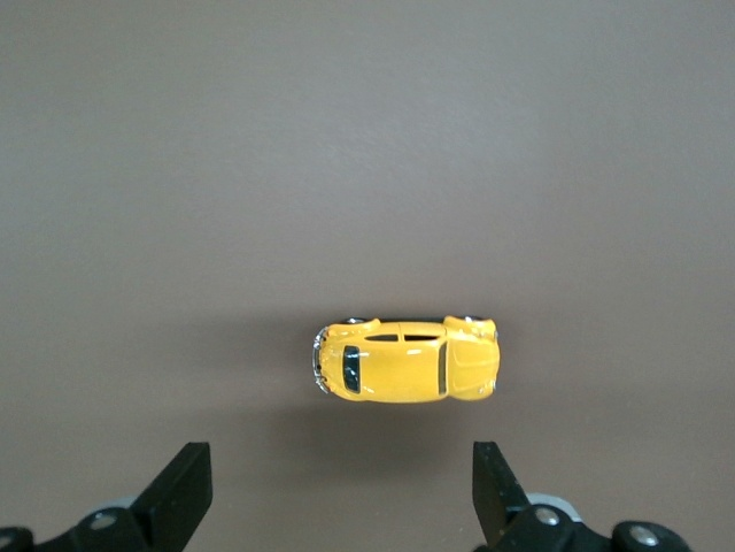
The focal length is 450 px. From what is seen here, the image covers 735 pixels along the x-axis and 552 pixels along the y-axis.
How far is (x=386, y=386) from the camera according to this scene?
0.24 metres

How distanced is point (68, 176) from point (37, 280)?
65 mm

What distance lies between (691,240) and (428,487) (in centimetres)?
22.1

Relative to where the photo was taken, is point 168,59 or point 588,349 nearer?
point 168,59

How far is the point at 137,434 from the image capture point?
27.6 cm

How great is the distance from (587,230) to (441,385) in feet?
0.42

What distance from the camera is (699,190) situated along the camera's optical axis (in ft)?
0.86

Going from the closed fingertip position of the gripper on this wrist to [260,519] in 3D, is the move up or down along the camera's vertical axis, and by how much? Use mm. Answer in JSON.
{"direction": "down", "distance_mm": 91}

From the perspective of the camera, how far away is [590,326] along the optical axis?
271 mm

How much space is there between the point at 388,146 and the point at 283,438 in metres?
0.19

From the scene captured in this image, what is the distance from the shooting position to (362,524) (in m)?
0.28

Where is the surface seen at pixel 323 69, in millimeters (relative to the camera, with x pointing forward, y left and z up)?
(253, 27, 120)

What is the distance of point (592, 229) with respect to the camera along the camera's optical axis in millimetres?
265

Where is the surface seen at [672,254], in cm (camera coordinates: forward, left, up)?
(26.7, -18.2, 1.6)

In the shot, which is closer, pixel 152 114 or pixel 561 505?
pixel 152 114

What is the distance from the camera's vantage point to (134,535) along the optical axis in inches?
3.87

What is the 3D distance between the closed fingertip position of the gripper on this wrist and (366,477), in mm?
133

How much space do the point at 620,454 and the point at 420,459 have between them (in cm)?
12.8

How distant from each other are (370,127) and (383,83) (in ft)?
0.08

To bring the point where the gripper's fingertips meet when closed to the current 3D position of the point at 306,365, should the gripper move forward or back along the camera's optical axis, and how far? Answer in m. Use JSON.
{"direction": "forward", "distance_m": 0.109}

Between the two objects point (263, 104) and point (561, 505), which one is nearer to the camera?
point (263, 104)

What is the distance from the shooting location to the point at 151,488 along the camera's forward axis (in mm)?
119

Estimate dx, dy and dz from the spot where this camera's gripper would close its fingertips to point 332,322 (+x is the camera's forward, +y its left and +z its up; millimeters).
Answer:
(106, 13, 37)

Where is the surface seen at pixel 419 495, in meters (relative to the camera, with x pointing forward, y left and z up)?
(0.283, -0.031, -0.137)

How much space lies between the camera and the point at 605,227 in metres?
0.27
